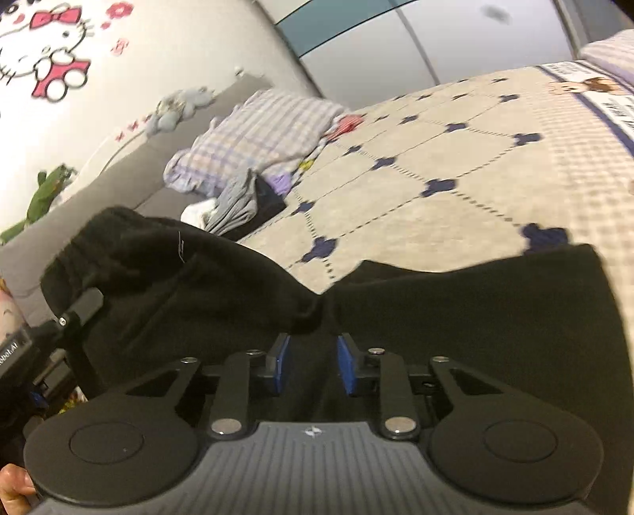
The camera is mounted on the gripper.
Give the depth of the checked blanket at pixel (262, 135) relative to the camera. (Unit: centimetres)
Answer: Depth: 88.1 cm.
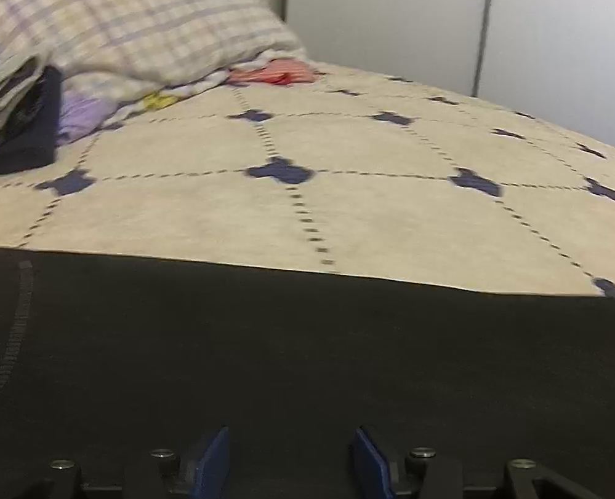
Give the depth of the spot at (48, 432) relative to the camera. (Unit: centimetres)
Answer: Depth: 13.8 cm.
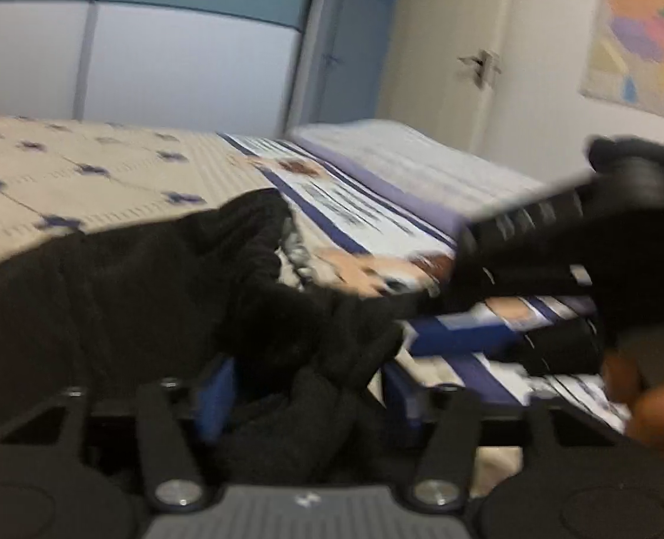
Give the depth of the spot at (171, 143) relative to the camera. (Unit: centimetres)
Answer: Depth: 99.8 cm.
